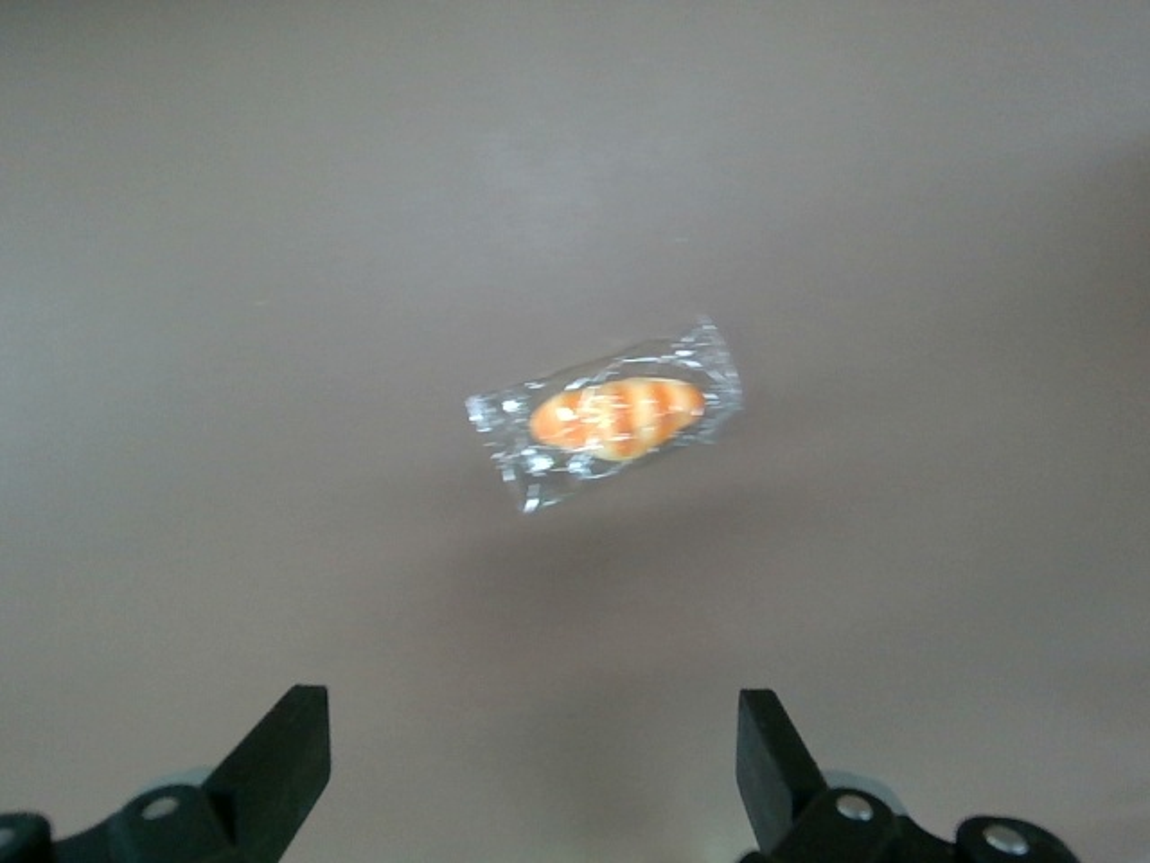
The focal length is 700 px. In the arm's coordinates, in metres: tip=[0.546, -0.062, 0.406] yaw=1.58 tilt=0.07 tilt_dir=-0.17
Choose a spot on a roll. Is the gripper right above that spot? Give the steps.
Roll: pixel (610, 416)
Going straight down, the gripper lands at: (567, 392)
Gap right in the picture ≈ 0.033 m
Gap up in the picture ≈ -0.017 m
Picture right, in the arm's axes = (cos(yaw), sin(yaw)) = (cos(1.58), sin(1.58)) = (-0.009, 1.000)
Picture up, in the arm's axes = (-sin(yaw), cos(yaw)) = (-1.000, -0.009)
Move = gap right × picture right + gap up × picture up = 0.033 × (-0.009, 1.000) + (-0.017) × (-1.000, -0.009) = (0.017, 0.033) m
Target = tip + move = (0.546, -0.062) + (0.017, 0.033) = (0.563, -0.029) m
Length of the move = √(0.017² + 0.033²) = 0.037 m
Lined up (within 0.02 m)? 0.037 ≥ 0.02, so no
